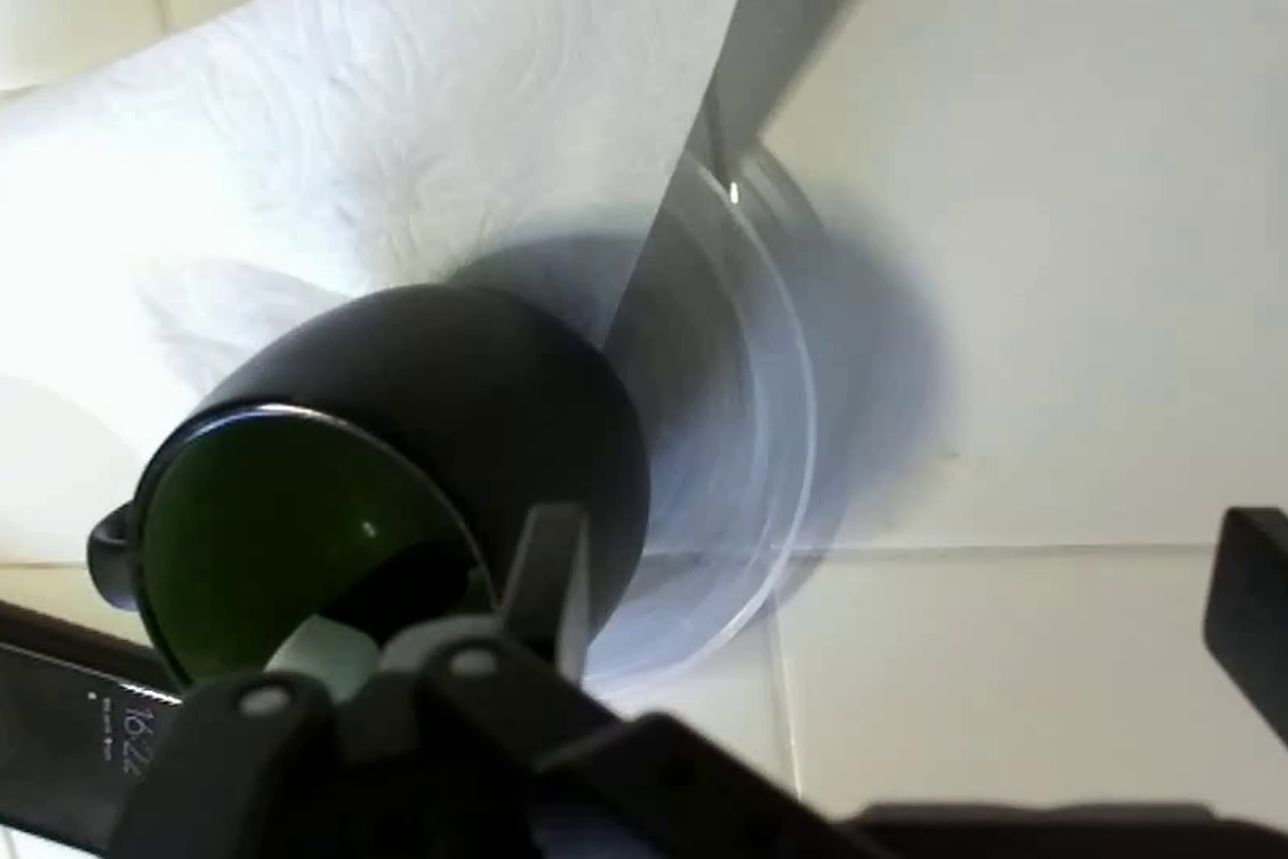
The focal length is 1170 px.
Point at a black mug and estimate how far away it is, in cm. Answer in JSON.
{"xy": [424, 415], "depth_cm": 23.1}
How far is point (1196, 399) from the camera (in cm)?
28.5
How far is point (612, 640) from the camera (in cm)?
34.7
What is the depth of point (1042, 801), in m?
0.33
